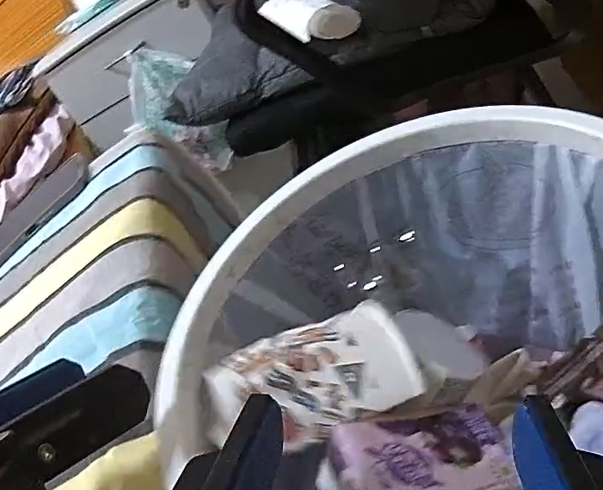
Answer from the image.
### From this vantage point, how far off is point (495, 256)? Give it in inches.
About 11.3 inches.

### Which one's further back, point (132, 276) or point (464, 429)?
The farther one is point (132, 276).

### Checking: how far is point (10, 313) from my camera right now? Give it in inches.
Close to 14.6 inches.

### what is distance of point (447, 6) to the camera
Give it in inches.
I'd say 21.2 inches.

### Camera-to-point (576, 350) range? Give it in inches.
That's 9.7 inches.

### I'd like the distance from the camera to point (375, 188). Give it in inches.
It's 11.2 inches away.

